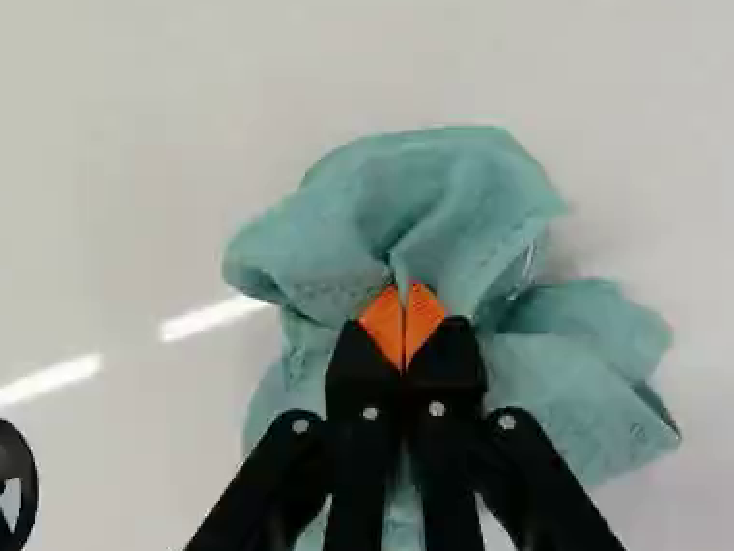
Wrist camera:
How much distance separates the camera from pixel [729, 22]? Approximately 20.3 cm.
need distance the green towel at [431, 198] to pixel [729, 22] roughly 18.5 cm
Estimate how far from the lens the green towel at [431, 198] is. The camera is 17.1 cm from the green towel at [431, 198].
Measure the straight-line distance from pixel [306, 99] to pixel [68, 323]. Straight line: 18.9 cm.
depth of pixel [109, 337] Somewhere near 27.6 cm.
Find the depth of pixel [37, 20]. Around 31.5 cm.
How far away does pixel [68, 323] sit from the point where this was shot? The depth is 28.4 cm.
